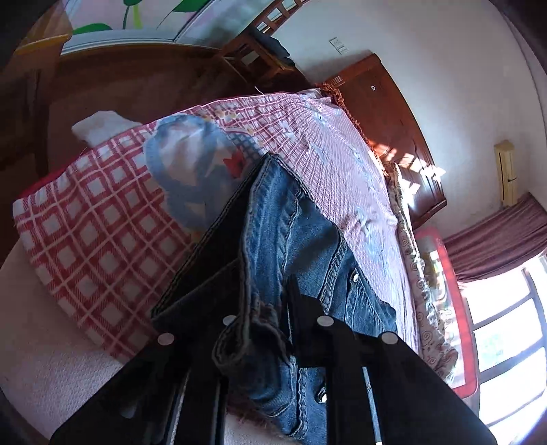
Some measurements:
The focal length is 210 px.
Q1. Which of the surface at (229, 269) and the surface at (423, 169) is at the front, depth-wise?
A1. the surface at (229, 269)

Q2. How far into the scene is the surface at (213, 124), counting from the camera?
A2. 5.9 inches

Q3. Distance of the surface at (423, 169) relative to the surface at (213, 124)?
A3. 86.3 inches

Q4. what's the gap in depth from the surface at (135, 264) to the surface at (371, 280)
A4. 9.2 inches

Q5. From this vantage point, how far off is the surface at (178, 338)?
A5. 2.6 inches

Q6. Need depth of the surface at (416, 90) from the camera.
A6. 48.6 inches

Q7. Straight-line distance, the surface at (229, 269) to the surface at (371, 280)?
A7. 11.2 inches

